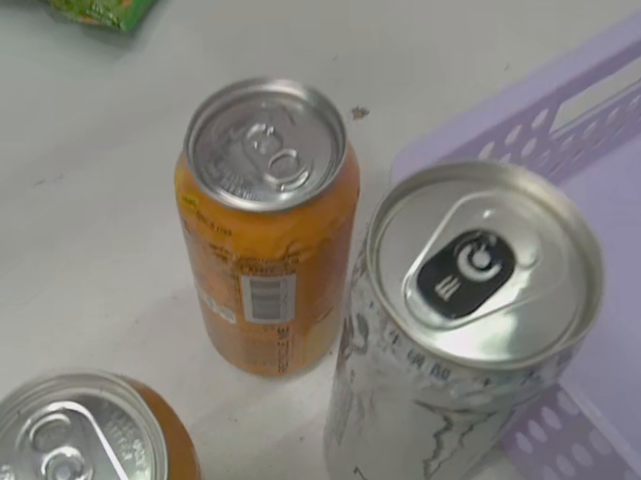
Euclidean distance the tall silver can located at (437,339) to the spot at pixel (243,231)	7.7 centimeters
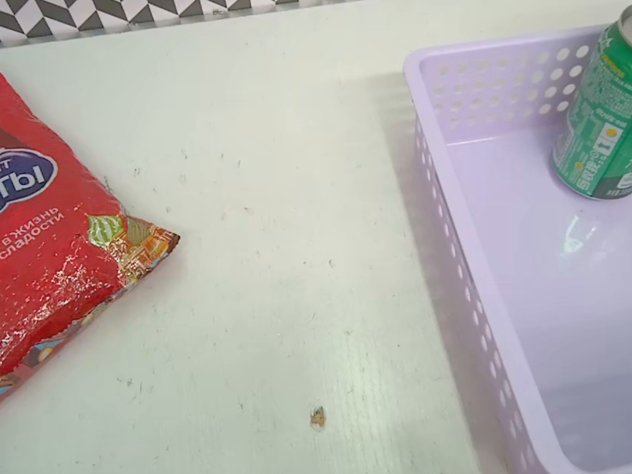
Euclidean distance the spot at pixel (314,222) to the spot at pixel (389,260)	6.0 centimeters
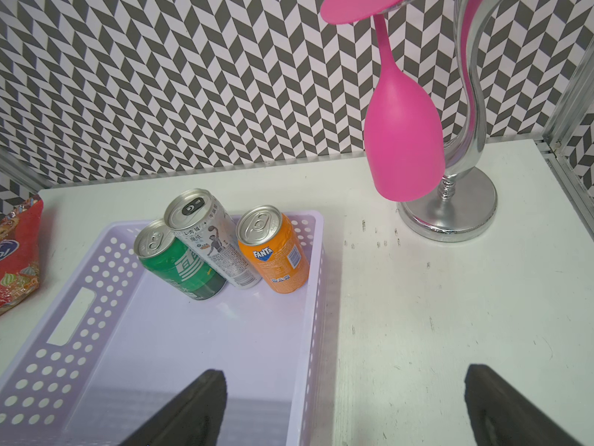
Euclidean distance the spot at pixel (577,76) to the Fanta can located at (275,258)	54.6 centimeters
